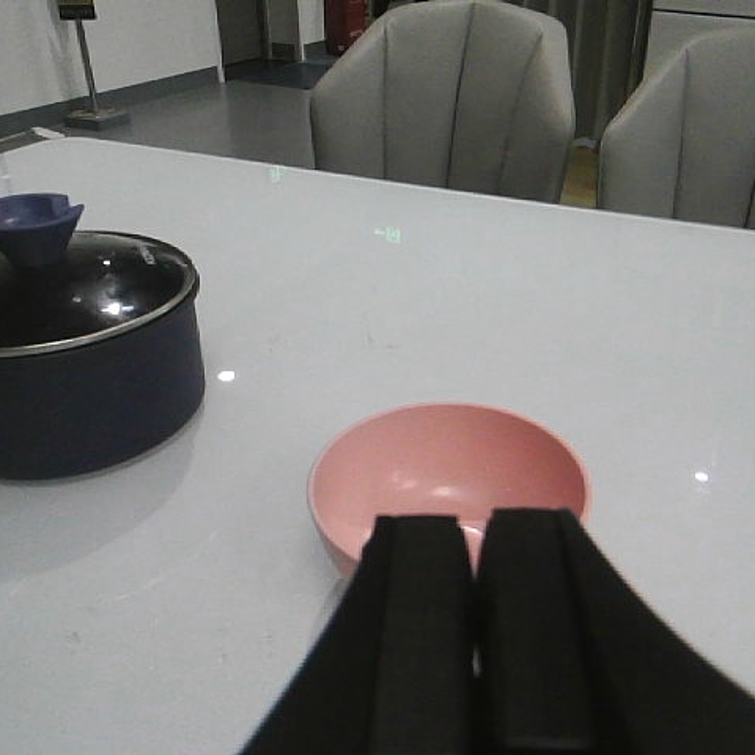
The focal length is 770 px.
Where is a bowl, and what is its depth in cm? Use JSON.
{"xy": [447, 474], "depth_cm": 42.4}
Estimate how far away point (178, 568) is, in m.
0.389
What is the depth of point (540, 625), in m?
0.084
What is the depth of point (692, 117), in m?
1.218
